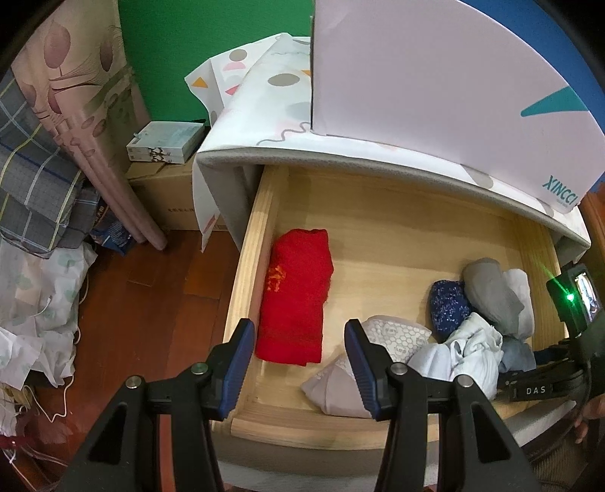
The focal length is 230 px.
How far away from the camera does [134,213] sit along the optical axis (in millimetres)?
431

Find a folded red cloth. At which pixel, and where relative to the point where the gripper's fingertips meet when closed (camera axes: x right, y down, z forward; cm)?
(298, 299), offset (0.0, -0.3, 5.8)

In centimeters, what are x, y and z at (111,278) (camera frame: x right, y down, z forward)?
(-61.0, 6.1, 57.8)

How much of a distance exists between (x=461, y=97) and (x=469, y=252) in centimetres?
23.9

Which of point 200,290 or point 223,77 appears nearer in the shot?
point 223,77

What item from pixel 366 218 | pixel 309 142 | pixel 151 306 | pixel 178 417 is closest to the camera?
pixel 178 417

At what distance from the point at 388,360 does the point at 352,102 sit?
13.6 cm

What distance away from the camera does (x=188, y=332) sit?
52.0 centimetres

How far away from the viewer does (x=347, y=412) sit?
0.522 feet

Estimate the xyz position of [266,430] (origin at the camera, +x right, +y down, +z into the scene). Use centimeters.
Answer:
(-2.2, 11.3, 12.3)

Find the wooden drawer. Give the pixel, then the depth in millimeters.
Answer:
(245, 265), 172 millimeters

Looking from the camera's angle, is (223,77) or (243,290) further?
(223,77)

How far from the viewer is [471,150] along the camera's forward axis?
118mm

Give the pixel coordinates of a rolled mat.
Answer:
(75,114)

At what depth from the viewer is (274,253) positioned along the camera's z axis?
0.21m

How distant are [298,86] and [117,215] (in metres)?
0.56

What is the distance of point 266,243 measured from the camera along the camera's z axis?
195 millimetres

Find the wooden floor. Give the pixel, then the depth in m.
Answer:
(151, 303), 0.549 m

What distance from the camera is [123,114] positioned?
1.111ft

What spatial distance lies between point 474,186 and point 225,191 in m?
0.19

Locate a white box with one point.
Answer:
(435, 76)

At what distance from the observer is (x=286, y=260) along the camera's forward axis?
0.20 m

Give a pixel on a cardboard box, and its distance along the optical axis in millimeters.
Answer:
[166,197], 495 millimeters
